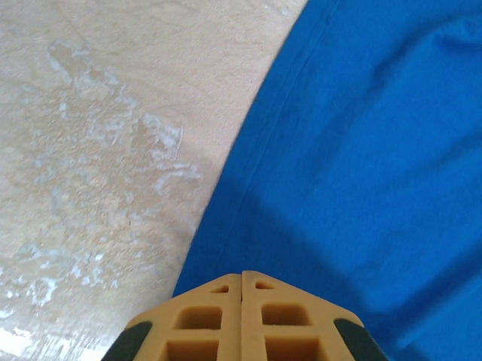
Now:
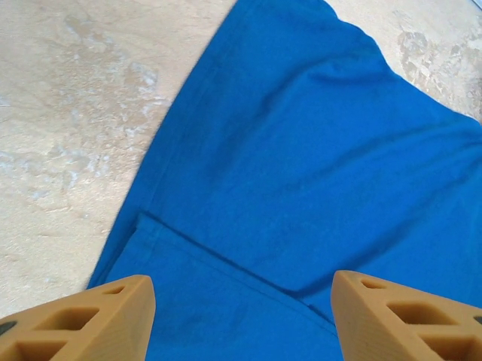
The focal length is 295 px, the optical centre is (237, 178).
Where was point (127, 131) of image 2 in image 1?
[132, 217]
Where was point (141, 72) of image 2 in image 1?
[157, 128]
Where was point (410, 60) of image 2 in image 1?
out of view
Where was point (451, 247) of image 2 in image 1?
out of view
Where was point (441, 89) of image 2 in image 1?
out of view
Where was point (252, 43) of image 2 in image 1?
[317, 82]
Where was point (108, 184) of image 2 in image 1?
[100, 294]
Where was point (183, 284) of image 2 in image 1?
out of view
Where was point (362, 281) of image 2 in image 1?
on the gripper
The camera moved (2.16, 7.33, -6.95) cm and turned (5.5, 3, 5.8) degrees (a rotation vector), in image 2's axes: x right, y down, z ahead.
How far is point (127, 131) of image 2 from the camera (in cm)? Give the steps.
In image 1: (132, 217)
Lens distortion: small
Corrected for the turn = (132, 217) rotated by (-5.5, -3, -5.8) degrees = (118, 259)
Disparity in y = 259 - 131 = 128 px
Pixels from centre = 259 - 178 = 81 px
Depth = (focal length * move down - pixels from centre * move ahead) / disparity = (295 * 7.33 - 81 * (-6.95)) / 128 = (2162.35 - (-562.95)) / 128 = 2725.3 / 128 = 21.3 cm
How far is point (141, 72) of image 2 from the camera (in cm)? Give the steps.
In image 1: (157, 128)
Lens distortion: small
Corrected for the turn = (157, 128) rotated by (-5.5, -3, -5.8) degrees = (138, 165)
Disparity in y = 165 - 72 = 93 px
Pixels from centre = 165 - 178 = -13 px
Depth = (focal length * move down - pixels from centre * move ahead) / disparity = (295 * 7.33 - (-13) * (-6.95)) / 93 = (2162.35 - 90.35) / 93 = 2072 / 93 = 22.3 cm
